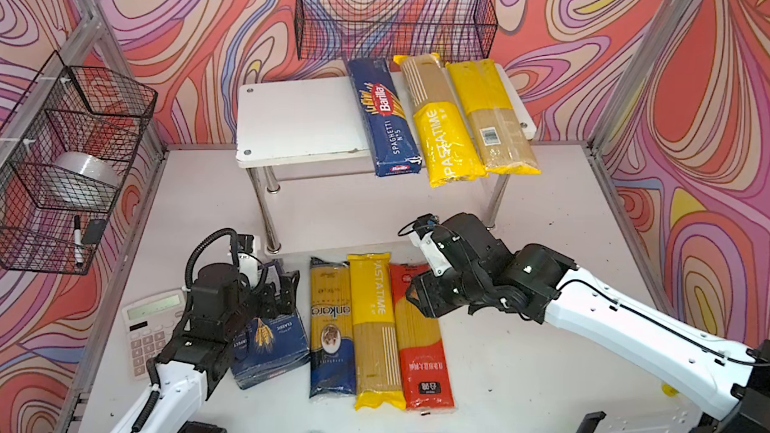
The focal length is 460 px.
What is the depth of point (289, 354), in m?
0.811
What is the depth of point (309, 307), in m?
0.928
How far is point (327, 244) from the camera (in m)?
0.962
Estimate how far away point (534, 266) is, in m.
0.543
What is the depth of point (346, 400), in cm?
82.0
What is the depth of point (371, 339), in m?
0.873
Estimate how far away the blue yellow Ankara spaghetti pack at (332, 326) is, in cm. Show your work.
Edge pixels: (332, 260), (332, 392)
Actual size: about 26.5 cm
Size in the image = 392 - 260 = 132 px
Depth = focal length * actual size / size in the image = 460 * 26.5 / 132 = 92.3 cm
